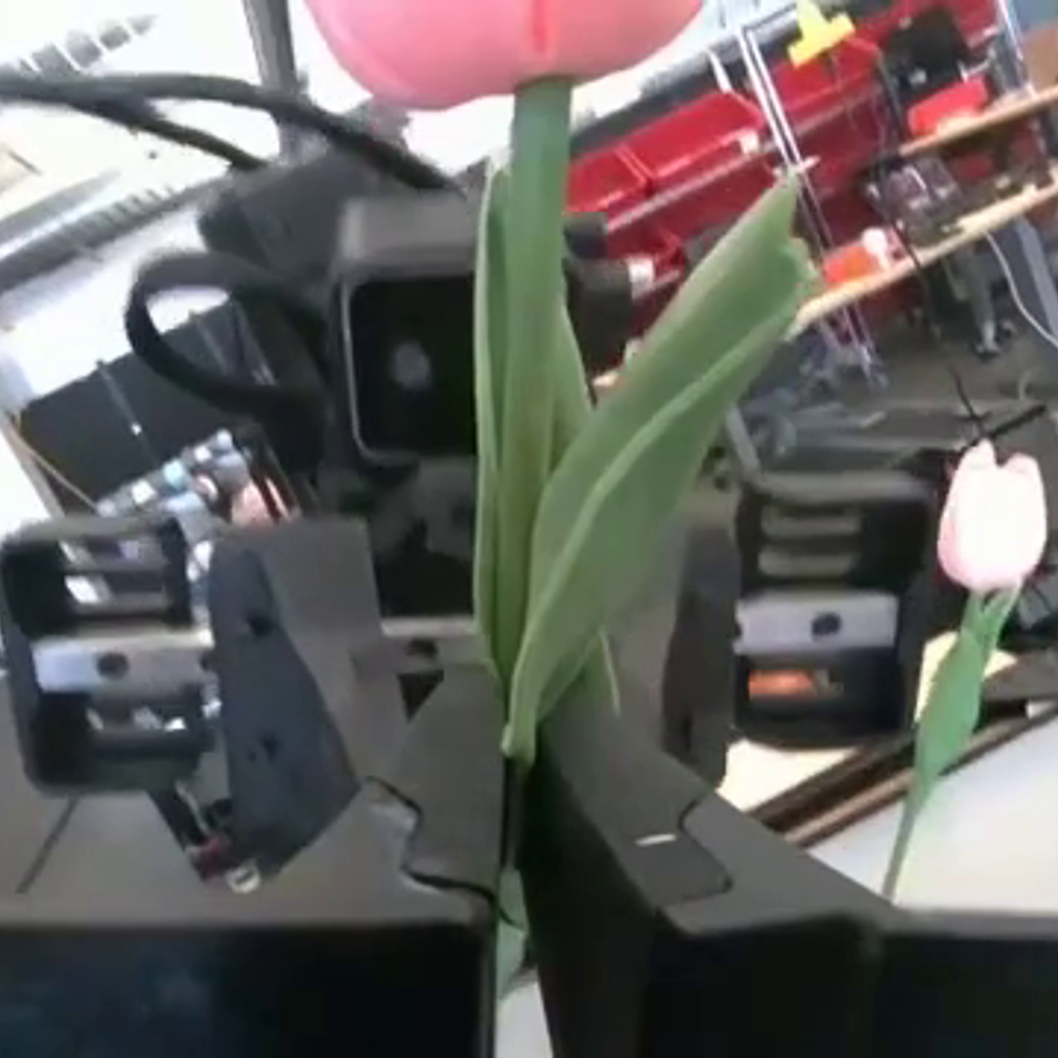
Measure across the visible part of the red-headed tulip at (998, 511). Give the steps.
True size ≈ 4.6 cm
Edge pixels: (978, 592), (1012, 458)
Apparent size = √((1012 − 978)² + (592 − 458)²) = 138 px
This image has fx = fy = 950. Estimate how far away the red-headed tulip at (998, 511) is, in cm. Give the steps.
Distance = focal length × true size ÷ apparent size = 950 × 4.6 ÷ 138 = 31.7 cm
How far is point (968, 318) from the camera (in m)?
3.766
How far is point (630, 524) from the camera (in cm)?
9.1
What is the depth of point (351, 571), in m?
0.162
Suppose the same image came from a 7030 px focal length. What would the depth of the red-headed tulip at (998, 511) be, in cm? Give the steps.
Distance = focal length × true size ÷ apparent size = 7030 × 4.6 ÷ 138 = 234.3 cm
